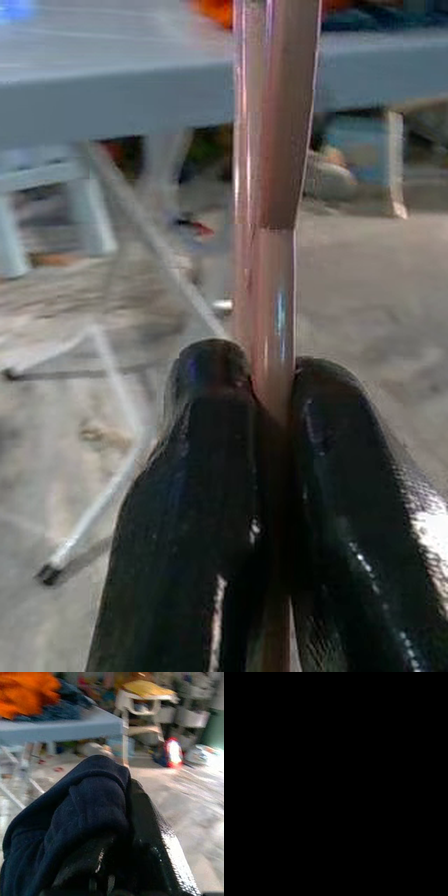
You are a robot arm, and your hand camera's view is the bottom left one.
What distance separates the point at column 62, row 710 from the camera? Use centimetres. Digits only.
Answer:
55
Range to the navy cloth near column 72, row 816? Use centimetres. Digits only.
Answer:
6
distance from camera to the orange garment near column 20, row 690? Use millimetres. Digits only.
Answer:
476
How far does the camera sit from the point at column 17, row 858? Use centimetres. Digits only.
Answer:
9
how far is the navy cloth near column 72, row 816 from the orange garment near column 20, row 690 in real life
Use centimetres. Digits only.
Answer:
53
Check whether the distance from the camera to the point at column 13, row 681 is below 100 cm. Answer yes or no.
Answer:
Yes.
